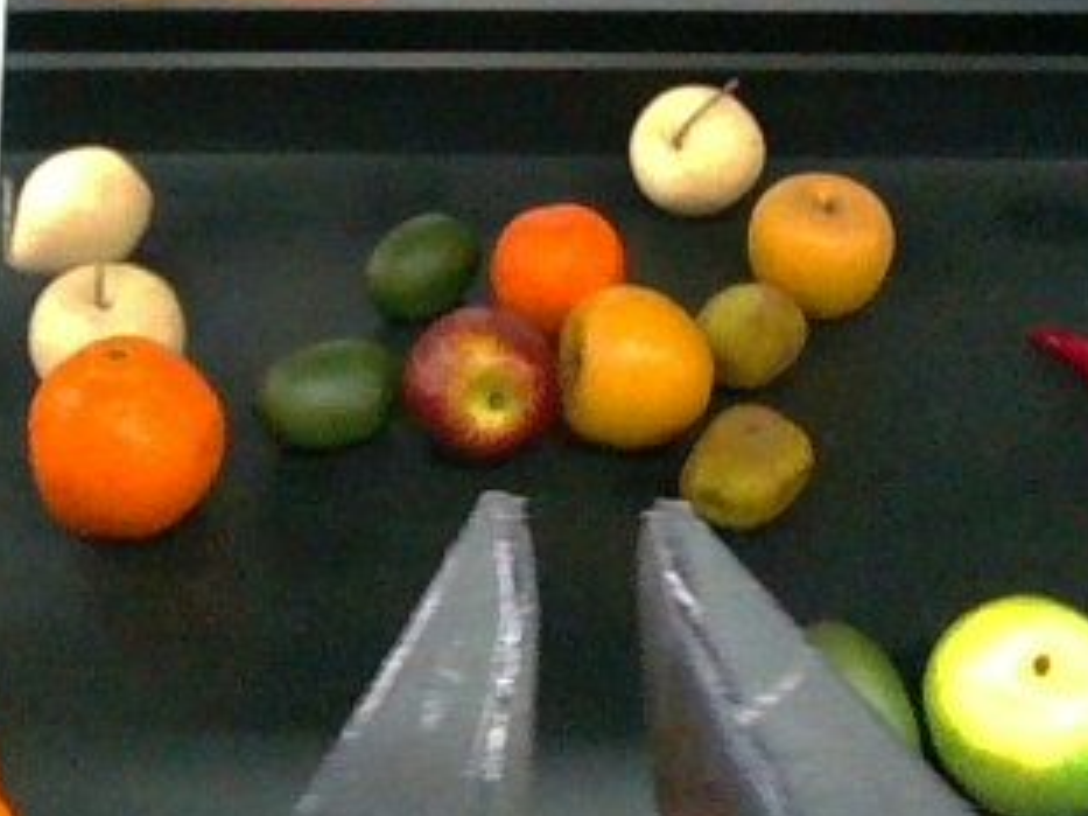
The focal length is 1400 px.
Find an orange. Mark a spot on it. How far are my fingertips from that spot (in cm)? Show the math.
Where the fingertips would meet: at (568, 550), depth ~ 10.0 cm
Orange: at (127, 429), depth ~ 67.0 cm
Ahead = object depth - fingertip depth = 67.0 - 10.0 = 57.0 cm
Right of the fingertips ~ -16.7 cm
Down from the fingertips ~ 7.0 cm
Distance = sqrt(ahead**2 + right**2 + down**2) = sqrt(57.0**2 + (-16.7)**2 + 7.0**2) = 59.8 cm
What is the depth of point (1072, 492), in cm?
72.5
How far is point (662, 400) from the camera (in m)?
0.729
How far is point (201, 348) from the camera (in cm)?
84.3
